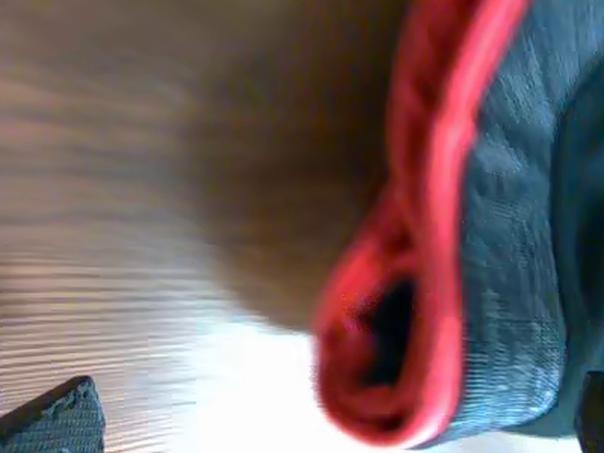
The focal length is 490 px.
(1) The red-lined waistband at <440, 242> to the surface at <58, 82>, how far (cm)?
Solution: 8.4
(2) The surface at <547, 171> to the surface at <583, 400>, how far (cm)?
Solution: 5.8
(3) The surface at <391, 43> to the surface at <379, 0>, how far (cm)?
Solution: 1.1
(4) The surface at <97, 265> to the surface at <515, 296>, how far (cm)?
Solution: 9.7
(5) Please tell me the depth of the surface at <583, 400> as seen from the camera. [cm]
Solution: 8.9
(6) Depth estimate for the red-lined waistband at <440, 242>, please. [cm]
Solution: 10.5
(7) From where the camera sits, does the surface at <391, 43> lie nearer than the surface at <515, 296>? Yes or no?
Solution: no
